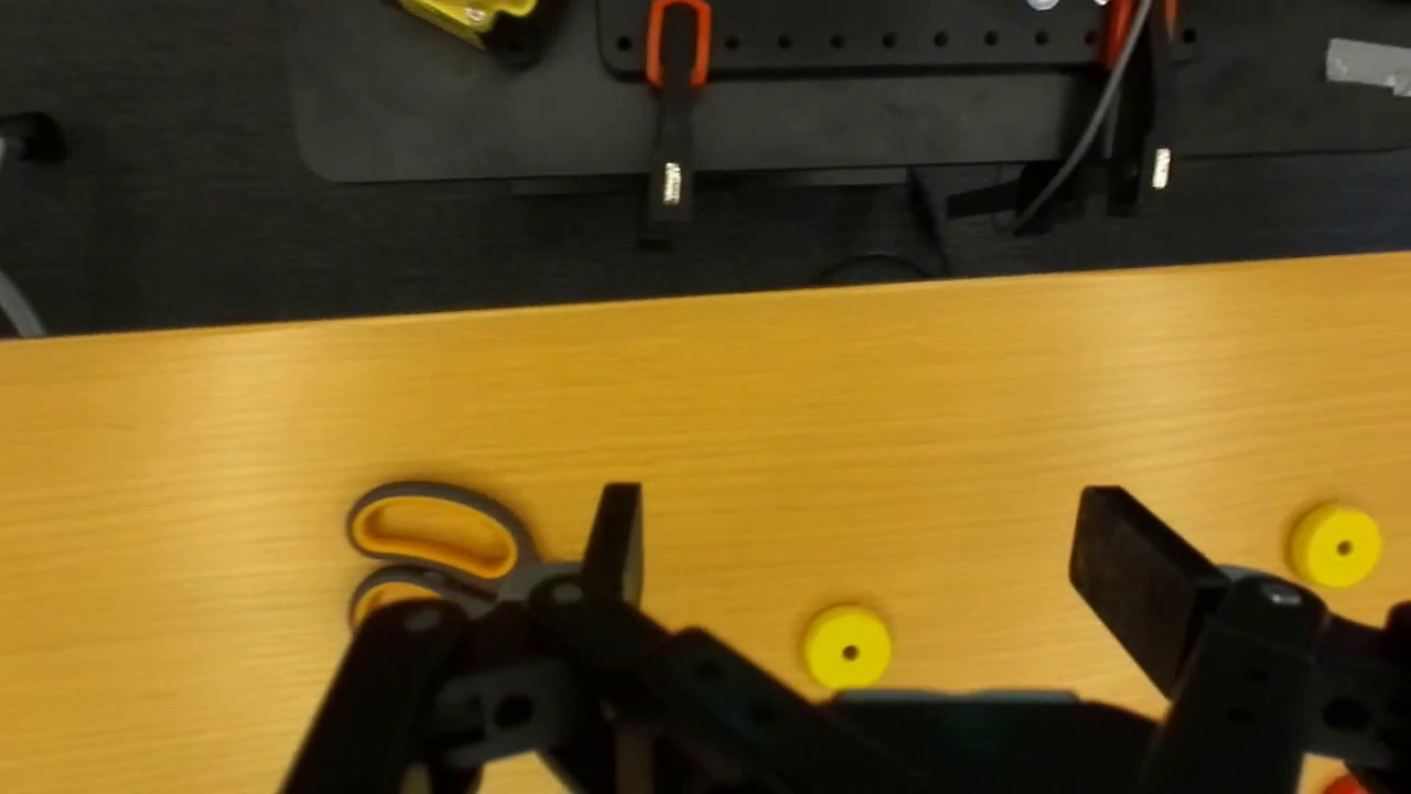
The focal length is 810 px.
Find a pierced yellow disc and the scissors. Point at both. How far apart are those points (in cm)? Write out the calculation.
Pierced yellow disc: at (844, 637), depth ≈ 35.2 cm
Scissors: at (472, 566), depth ≈ 33.0 cm
Offset in the image plane ≈ 16.0 cm
Depth offset = 35.2 - 33.0 = 2.2 cm
Straight-line distance = √(offset in the image plane² + depth offset²) = √(16.0² + 2.2²) = 16.2 cm
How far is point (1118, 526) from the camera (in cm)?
14.3
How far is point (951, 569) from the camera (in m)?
0.354
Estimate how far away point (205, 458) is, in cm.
32.2
